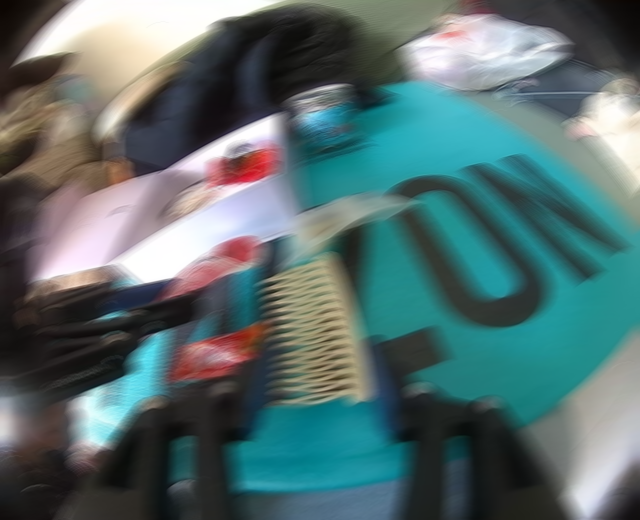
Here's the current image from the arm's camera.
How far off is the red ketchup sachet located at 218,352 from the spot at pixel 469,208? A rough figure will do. 23 centimetres
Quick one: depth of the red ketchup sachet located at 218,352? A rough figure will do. 16 centimetres
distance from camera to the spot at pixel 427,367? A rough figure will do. 12 centimetres
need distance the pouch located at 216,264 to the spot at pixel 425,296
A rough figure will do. 14 centimetres
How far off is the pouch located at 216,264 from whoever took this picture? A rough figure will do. 15 centimetres
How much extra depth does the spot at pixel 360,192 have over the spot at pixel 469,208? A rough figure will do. 5 centimetres
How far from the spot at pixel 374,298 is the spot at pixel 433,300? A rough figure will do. 4 centimetres
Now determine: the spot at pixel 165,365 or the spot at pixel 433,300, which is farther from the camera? the spot at pixel 165,365
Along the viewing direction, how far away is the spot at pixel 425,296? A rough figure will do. 15 centimetres
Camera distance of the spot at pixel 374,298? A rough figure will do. 16 centimetres
